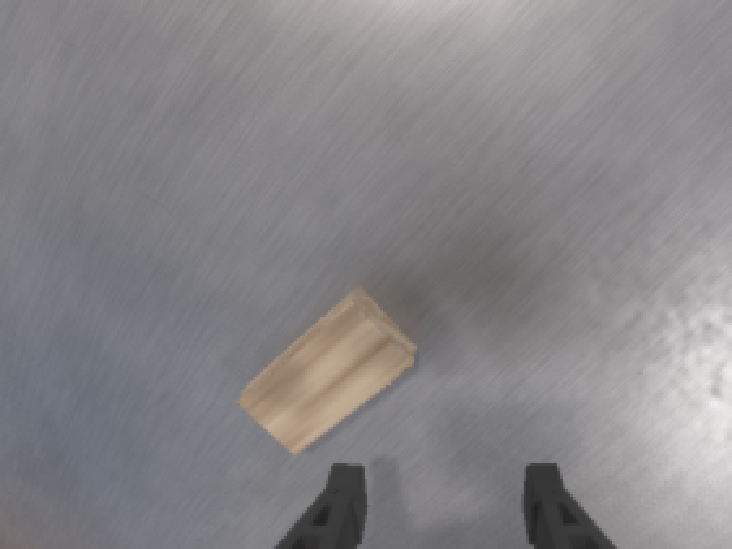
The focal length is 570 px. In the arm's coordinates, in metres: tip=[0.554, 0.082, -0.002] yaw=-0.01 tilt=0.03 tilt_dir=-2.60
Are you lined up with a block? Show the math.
Block: at (329, 373)
Spot straight below the gripper: (447, 410)
Offset right in the image ≈ -0.035 m
Offset up in the image ≈ 0.022 m
Image right, in the arm's axes = (cos(yaw), sin(yaw)) = (cos(-0.01), sin(-0.01)) = (1.000, -0.010)
Image up, in the arm's axes = (-sin(yaw), cos(yaw)) = (0.010, 1.000)
Move = offset right × image right + offset up × image up = -0.035 × (1.000, -0.010) + 0.022 × (0.010, 1.000) = (-0.035, 0.022) m
New position = tip + move = (0.554, 0.082) + (-0.035, 0.022) = (0.519, 0.104) m
Distance to move = √((-0.035)² + 0.022²) = 0.041 m
Lined up (within 0.02 m)? 0.041 ≥ 0.02, so no
